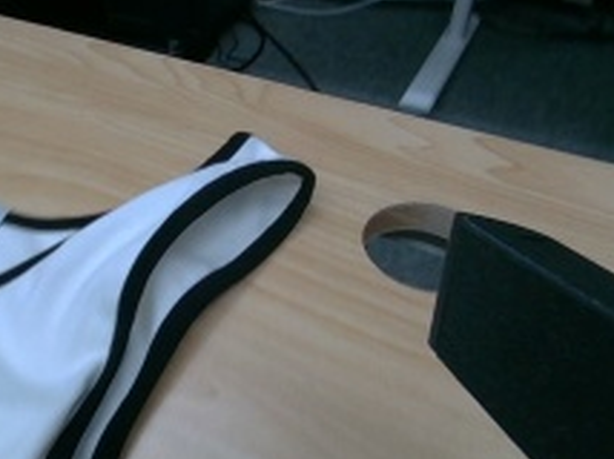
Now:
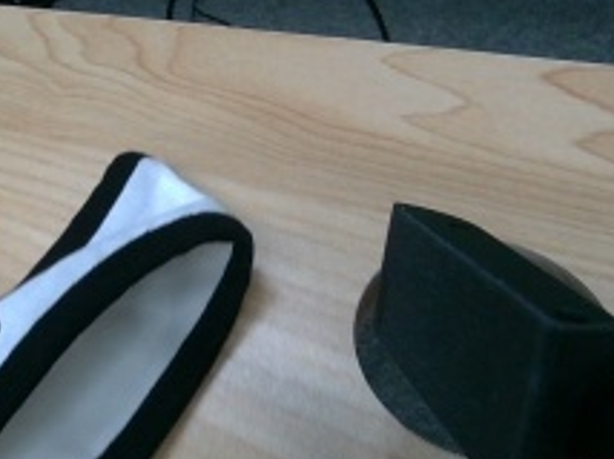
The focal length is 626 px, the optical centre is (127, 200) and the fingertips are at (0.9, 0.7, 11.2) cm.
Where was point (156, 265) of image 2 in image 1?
[262, 176]
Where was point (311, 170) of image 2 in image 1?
[343, 163]
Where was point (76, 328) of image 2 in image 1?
[210, 202]
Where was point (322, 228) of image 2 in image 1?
[348, 190]
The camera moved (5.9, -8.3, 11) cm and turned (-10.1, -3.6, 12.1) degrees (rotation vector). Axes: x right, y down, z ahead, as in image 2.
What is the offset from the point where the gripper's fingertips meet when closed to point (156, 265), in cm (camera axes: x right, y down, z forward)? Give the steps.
Same point in image 1: (262, 176)
Lens distortion: small
Without the rotation = (262, 176) rotated by (10.1, 3.6, -12.1) degrees = (287, 29)
Disparity in y = 29 - 265 = -236 px
Pixels from centre = 29 - 200 = -171 px
Depth = (focal length * move down - pixels from centre * move ahead) / disparity = (626 * (-8.3) - (-171) * 11) / (-236) = (-5195.8 - (-1881)) / (-236) = -3314.8 / (-236) = 14.0 cm
Right of the camera = (x - centre x) * depth / focal length = (156 - 127) * 14.0 / 626 = 0.6 cm
Down from the camera = (y - centre y) * depth / focal length = (265 - 200) * 14.0 / 626 = 1.5 cm
Offset = (right, down, depth) - fingertips = (0.6, 1.5, 14.0) - (0.9, 0.7, 11.2) = (-0.3, 0.8, 2.8) cm
Is that point where the fingertips would close? no
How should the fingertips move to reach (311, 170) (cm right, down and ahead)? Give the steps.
Same point in image 1: (343, 163)
Lens distortion: small
Without the rotation = (343, 163) rotated by (10.1, 3.6, -12.1) degrees = (371, -4)
Disparity in y = -4 - 170 = -174 px
Pixels from centre = -4 - 200 = -204 px
Depth = (focal length * move down - pixels from centre * move ahead) / disparity = (626 * (-8.3) - (-204) * 11) / (-174) = (-5195.8 - (-2244)) / (-174) = -2951.8 / (-174) = 17.0 cm
Right of the camera = (x - centre x) * depth / focal length = (311 - 127) * 17.0 / 626 = 5.0 cm
Down from the camera = (y - centre y) * depth / focal length = (170 - 200) * 17.0 / 626 = -0.8 cm
Offset = (right, down, depth) - fingertips = (5.0, -0.8, 17.0) - (0.9, 0.7, 11.2) = (4.1, -1.5, 5.8) cm
Is that point where the fingertips would close? no
